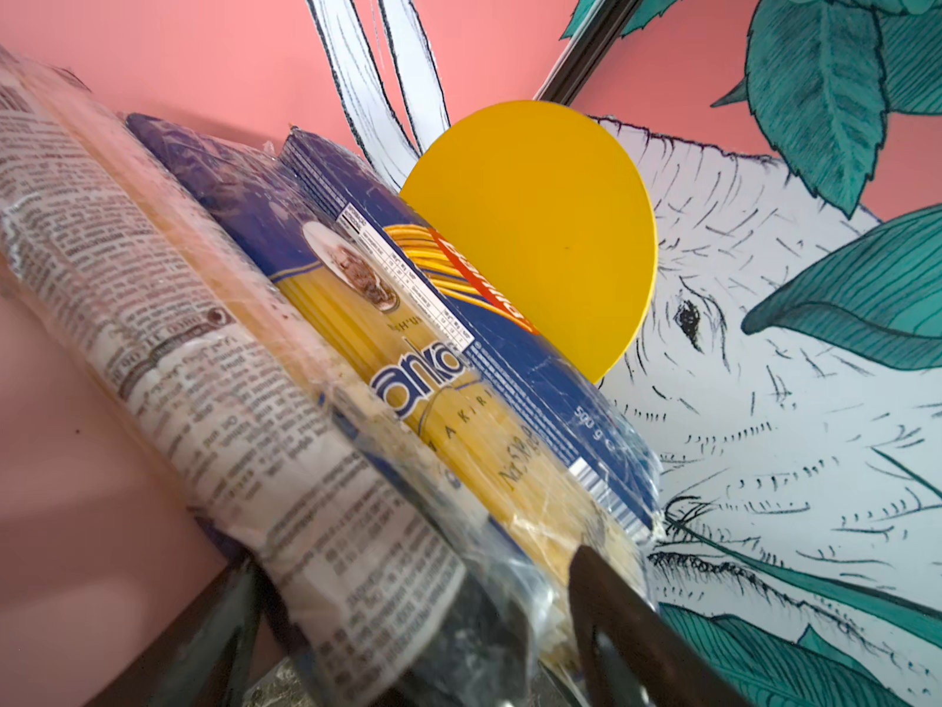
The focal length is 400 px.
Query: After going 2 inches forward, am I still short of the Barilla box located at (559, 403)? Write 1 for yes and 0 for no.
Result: 1
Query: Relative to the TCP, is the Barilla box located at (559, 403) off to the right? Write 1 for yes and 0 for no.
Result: 1
